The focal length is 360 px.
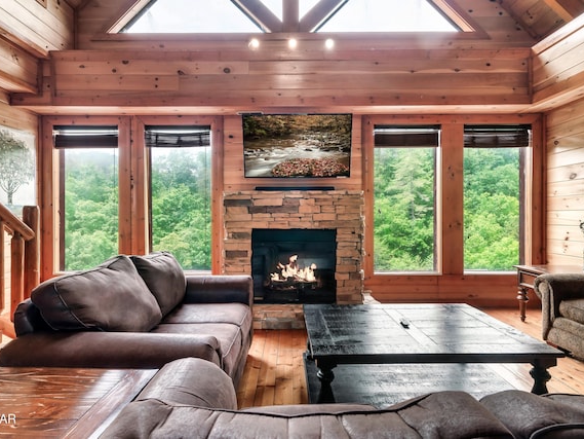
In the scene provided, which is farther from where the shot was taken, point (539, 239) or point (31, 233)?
point (539, 239)

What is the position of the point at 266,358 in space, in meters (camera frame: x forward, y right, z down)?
(2.90, -0.21, 1.11)

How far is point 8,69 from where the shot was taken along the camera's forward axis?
11.1ft

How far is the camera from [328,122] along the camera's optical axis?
159 inches

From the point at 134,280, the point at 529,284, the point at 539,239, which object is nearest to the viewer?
the point at 134,280

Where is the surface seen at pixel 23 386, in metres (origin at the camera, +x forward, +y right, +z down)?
(1.10, -0.81, 0.50)

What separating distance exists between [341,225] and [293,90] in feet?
4.98

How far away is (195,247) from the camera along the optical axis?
4.41 m

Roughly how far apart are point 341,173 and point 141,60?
2450 mm

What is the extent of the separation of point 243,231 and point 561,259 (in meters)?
3.56

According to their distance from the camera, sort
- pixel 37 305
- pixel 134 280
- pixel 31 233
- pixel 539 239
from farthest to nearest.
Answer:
1. pixel 539 239
2. pixel 31 233
3. pixel 134 280
4. pixel 37 305

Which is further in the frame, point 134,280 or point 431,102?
point 431,102

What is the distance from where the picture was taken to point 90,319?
1.61 meters

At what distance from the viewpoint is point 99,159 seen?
4.40 meters

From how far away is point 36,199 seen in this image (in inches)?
164

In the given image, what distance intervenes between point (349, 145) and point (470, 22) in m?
1.98

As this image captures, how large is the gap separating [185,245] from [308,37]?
2751mm

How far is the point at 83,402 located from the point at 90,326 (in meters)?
0.70

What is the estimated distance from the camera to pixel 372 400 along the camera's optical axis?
190 centimetres

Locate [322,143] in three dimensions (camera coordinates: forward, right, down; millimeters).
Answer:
(4100, 352, -865)

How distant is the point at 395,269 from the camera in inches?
172

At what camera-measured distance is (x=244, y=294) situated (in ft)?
9.09

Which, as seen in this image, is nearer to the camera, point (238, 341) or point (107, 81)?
point (238, 341)
